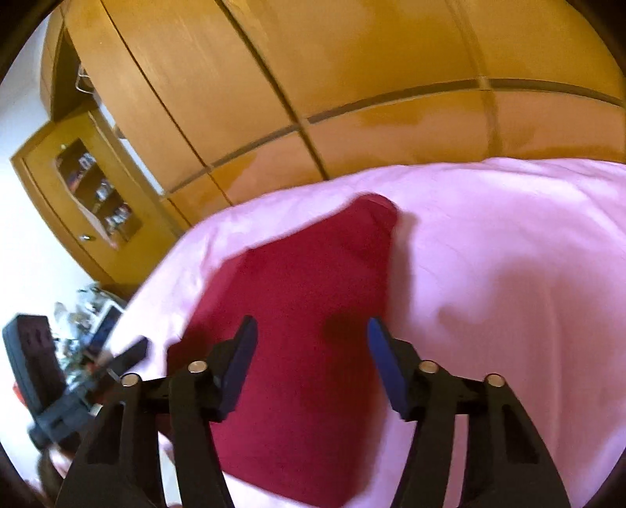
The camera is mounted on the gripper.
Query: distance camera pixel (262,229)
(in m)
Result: 0.485
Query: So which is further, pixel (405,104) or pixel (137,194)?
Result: pixel (137,194)
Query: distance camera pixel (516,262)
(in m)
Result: 0.183
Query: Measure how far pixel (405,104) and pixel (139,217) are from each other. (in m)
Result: 2.211
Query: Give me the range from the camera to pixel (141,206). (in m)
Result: 1.724
